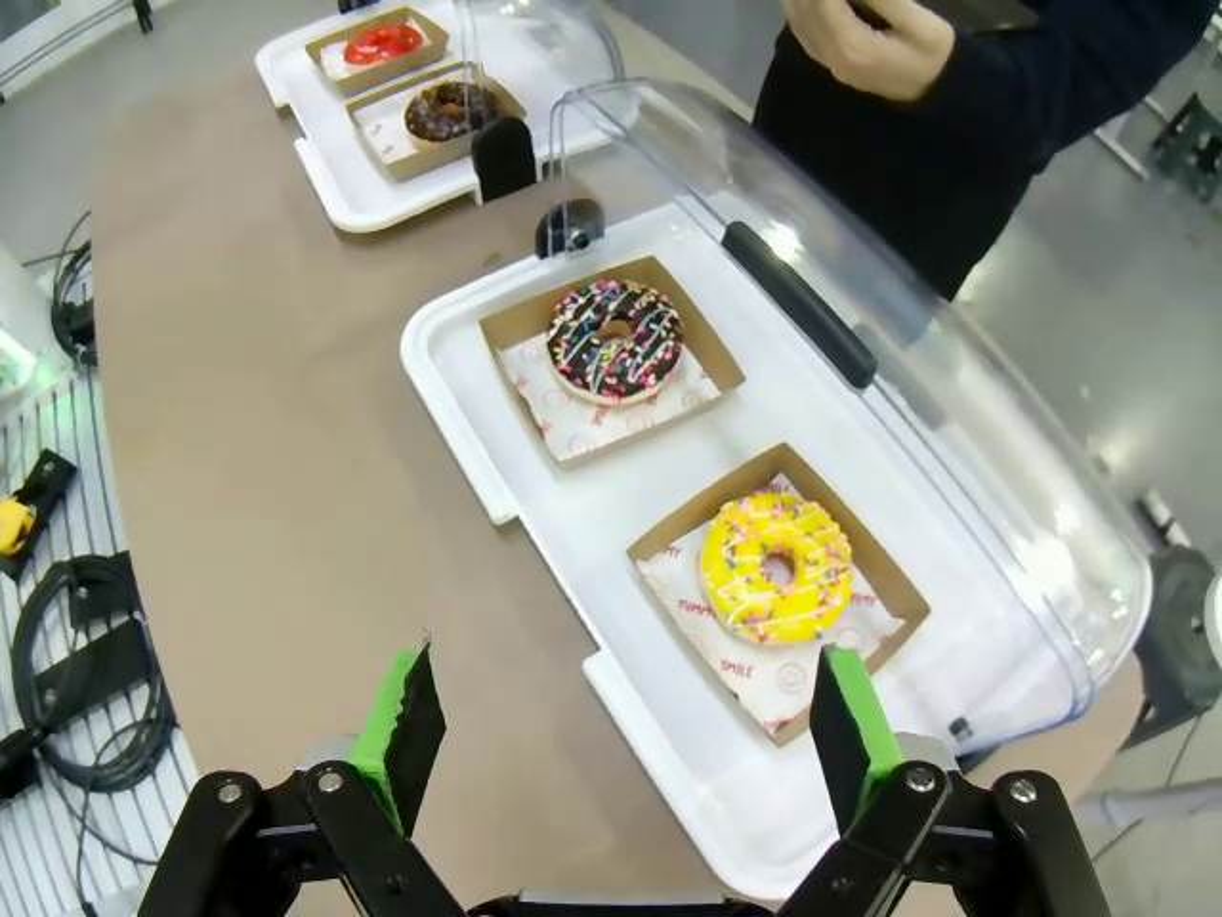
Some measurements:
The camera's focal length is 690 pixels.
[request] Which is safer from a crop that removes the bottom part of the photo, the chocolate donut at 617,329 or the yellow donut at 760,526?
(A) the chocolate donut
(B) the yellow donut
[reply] A
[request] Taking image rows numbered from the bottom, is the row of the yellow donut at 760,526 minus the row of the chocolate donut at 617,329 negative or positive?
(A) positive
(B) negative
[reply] B
